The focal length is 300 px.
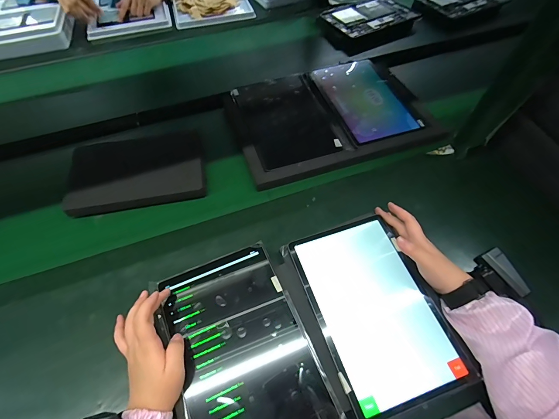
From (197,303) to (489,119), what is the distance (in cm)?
56.5

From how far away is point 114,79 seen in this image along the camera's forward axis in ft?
3.271

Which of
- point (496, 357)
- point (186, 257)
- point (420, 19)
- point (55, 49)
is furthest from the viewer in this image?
point (420, 19)

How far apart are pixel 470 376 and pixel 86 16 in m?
1.210

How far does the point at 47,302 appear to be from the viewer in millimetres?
446

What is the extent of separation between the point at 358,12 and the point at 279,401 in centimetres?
102.7

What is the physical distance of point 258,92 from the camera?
2.315ft

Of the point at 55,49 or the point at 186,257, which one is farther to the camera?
the point at 55,49

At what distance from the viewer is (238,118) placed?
26.80 inches

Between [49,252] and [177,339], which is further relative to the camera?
[49,252]

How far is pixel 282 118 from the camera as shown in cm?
66.1

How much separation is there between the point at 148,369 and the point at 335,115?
0.575 m

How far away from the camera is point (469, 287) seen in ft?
1.369

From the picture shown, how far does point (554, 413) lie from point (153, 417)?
0.446 m

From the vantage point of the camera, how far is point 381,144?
0.632 meters

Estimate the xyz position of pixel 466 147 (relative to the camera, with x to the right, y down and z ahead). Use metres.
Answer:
(0.360, -0.119, 0.596)

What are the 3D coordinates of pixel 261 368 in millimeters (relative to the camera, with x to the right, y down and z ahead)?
(-25, 206, 386)

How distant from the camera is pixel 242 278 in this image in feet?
1.458

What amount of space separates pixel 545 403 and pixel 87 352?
0.581 metres

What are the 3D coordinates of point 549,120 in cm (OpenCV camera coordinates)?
(48.0, -15.9, 55.6)

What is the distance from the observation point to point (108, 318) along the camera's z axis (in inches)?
17.66

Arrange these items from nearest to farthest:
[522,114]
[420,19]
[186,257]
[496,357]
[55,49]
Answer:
1. [496,357]
2. [186,257]
3. [522,114]
4. [55,49]
5. [420,19]

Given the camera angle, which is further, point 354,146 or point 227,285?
point 354,146
